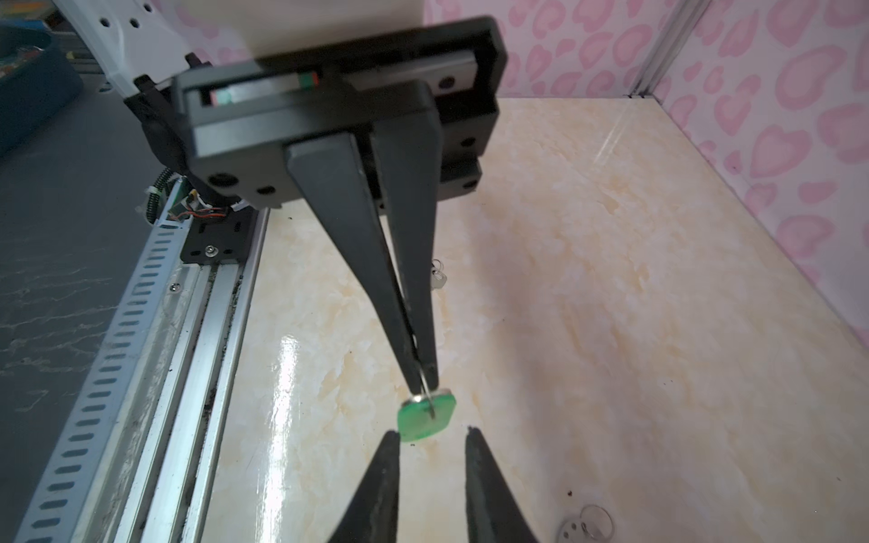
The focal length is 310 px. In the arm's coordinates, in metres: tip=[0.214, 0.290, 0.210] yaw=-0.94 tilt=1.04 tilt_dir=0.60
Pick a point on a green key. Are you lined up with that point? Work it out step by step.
Green key: at (423, 416)
Where the gripper would land, going straight down: (414, 470)
Offset right in the image ≈ -0.002 m
Offset up in the image ≈ 0.010 m
Image right, in the arm's axes = (cos(yaw), sin(yaw)) = (cos(-0.94), sin(-0.94)) = (0.590, -0.808)
Image up, in the arm's axes = (-sin(yaw), cos(yaw)) = (0.808, 0.590)
Move = offset right · image right + offset up · image up = -0.002 · (0.590, -0.808) + 0.010 · (0.808, 0.590) = (0.007, 0.008) m
Target = tip + move = (0.214, 0.290) + (0.007, 0.008) = (0.221, 0.298) m
Length of the move = √(0.007² + 0.008²) = 0.011 m
Lined up (within 0.02 m)? 0.011 < 0.02, so yes
